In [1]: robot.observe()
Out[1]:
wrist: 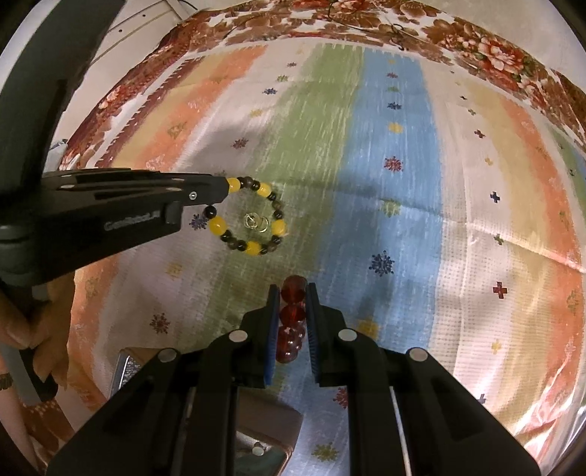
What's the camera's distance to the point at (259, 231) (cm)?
22.3

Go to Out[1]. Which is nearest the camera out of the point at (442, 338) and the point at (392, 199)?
point at (442, 338)

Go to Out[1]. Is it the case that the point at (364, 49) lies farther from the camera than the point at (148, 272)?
yes

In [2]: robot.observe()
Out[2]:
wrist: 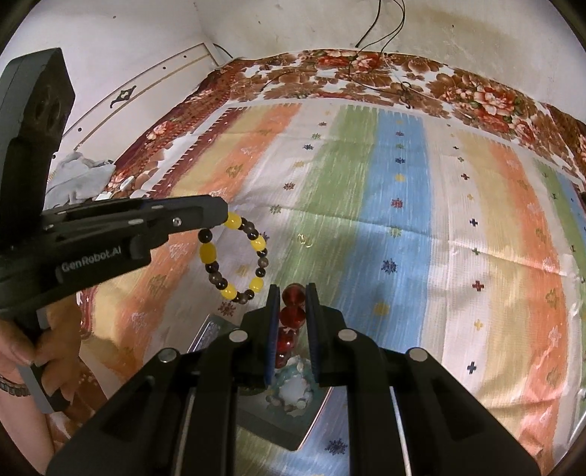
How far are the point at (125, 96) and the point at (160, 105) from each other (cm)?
18.2

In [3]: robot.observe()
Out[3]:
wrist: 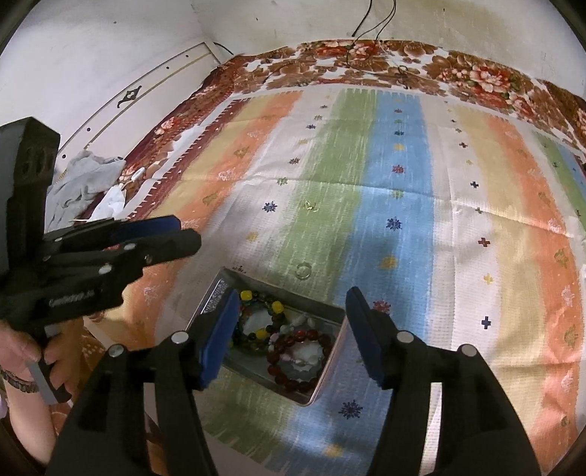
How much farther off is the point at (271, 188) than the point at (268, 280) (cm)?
9.1

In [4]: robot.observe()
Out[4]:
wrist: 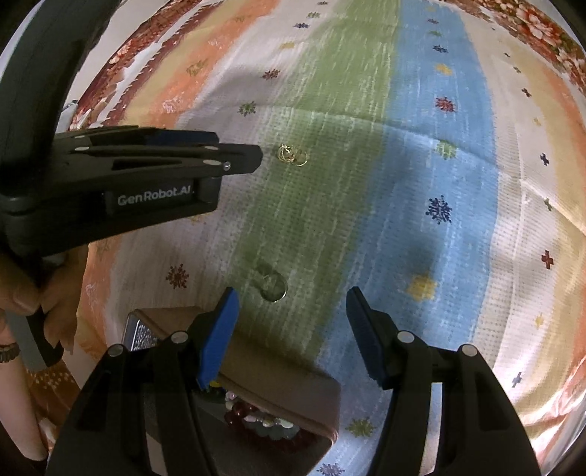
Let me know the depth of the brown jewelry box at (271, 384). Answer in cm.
11.0

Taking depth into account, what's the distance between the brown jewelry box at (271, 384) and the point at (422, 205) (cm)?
15.8

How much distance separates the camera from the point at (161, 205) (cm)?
6.5

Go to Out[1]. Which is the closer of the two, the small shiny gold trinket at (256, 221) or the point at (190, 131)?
small shiny gold trinket at (256, 221)

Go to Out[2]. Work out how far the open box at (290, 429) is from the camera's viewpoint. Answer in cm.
18.9

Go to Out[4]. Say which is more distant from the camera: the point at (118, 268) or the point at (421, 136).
point at (118, 268)

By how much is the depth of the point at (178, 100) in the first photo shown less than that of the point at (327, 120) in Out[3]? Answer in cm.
12.0

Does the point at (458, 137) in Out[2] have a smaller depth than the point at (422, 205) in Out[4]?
no

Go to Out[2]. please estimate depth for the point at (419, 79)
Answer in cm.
60.3

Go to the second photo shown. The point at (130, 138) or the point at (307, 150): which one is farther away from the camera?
point at (130, 138)

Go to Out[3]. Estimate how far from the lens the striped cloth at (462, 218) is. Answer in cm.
27.0

